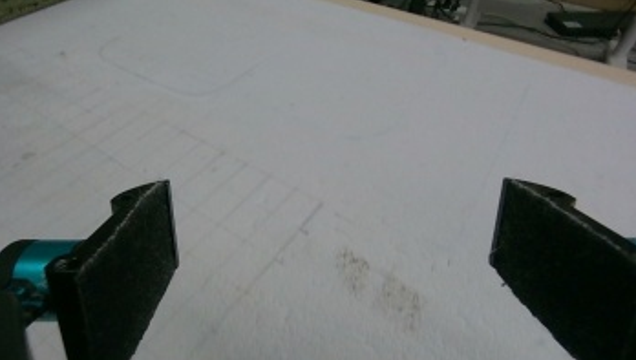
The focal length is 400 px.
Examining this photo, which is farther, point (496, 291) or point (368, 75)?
point (368, 75)

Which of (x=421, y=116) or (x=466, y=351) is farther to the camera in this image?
(x=421, y=116)

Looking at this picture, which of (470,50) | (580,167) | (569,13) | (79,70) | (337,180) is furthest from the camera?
(569,13)

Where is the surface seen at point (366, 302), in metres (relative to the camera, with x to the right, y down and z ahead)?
(0.023, 0.059, 0.193)

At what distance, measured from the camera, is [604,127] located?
0.305 metres

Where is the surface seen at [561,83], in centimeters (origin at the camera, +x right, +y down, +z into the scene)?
(20.4, -8.1, 34.7)

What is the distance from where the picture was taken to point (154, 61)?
1.133ft

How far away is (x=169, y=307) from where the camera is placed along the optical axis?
0.184 meters

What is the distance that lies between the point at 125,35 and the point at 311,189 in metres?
0.272

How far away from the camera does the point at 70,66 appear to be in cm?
33.5

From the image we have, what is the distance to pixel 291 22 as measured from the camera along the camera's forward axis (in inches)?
16.18

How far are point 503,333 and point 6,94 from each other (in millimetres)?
381

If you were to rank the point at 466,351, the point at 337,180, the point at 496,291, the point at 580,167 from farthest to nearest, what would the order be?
the point at 580,167 → the point at 337,180 → the point at 496,291 → the point at 466,351

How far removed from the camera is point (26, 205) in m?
0.223

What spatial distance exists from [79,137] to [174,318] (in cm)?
16.3

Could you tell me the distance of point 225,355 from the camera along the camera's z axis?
0.171 metres

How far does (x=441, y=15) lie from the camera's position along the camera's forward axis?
1966mm

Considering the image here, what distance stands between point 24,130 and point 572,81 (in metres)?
0.435

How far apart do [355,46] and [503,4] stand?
2.137 metres

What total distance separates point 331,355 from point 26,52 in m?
0.380

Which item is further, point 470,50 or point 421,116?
point 470,50

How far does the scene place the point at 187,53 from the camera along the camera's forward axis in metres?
0.358

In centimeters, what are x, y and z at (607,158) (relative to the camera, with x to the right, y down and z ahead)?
(19.5, -1.5, 28.1)
